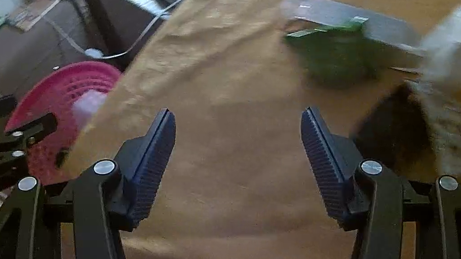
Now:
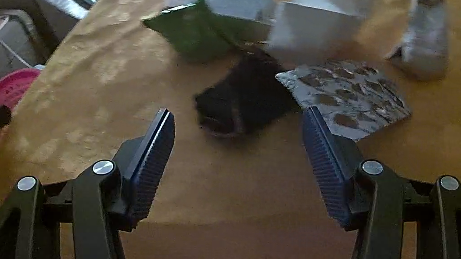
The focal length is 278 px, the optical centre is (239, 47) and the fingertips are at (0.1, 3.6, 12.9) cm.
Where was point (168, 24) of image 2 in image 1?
[317, 44]
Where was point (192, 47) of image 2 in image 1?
[334, 71]
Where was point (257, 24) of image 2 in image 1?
[400, 51]
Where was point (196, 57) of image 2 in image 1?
[333, 81]
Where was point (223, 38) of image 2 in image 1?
[364, 64]
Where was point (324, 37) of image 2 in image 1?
out of view
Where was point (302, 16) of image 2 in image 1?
out of view
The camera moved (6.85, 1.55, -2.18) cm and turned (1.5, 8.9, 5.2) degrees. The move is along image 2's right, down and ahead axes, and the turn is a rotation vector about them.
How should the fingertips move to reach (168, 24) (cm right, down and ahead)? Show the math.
Same point in image 1: (317, 44)
Lens distortion: small
Corrected for the turn = (317, 44) rotated by (-1.5, -8.9, -5.2) degrees = (272, 46)
Shift in x = 272 − 168 = 104 px
Pixels from centre = 272 − 239 = 33 px
Depth = (focal length × move right − pixels from centre × move ahead) ÷ shift = (278 × 6.85 − 33 × (-2.18)) ÷ 104 = (1904.3 − (-71.94)) ÷ 104 = 1976.24 ÷ 104 = 19.0 cm
Right of the camera = (x − centre x) × depth ÷ focal length = (168 − 239) × 19.0 ÷ 278 = -4.9 cm
Down from the camera = (y − centre y) × depth ÷ focal length = (24 − 47) × 19.0 ÷ 278 = -1.6 cm
From the fingertips = (right, down, depth) − fingertips = (-4.9, -1.6, 19.0) − (0.1, 3.6, 12.9) = (-5.0, -5.2, 6.1) cm
Between the fingers? no
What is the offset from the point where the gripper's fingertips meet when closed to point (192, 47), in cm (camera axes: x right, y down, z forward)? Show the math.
Same point in image 1: (334, 71)
Lens distortion: small
Corrected for the turn = (334, 71) rotated by (-1.5, -8.9, -5.2) degrees = (290, 71)
Shift in x = 290 − 192 = 98 px
Pixels from centre = 290 − 239 = 51 px
Depth = (focal length × move right − pixels from centre × move ahead) ÷ shift = (278 × 6.85 − 51 × (-2.18)) ÷ 98 = (1904.3 − (-111.18)) ÷ 98 = 2015.48 ÷ 98 = 20.6 cm
Right of the camera = (x − centre x) × depth ÷ focal length = (192 − 239) × 20.6 ÷ 278 = -3.5 cm
Down from the camera = (y − centre y) × depth ÷ focal length = (47 − 47) × 20.6 ÷ 278 = 0.0 cm
From the fingertips = (right, down, depth) − fingertips = (-3.5, 0.0, 20.6) − (0.1, 3.6, 12.9) = (-3.6, -3.6, 7.7) cm
Between the fingers? no
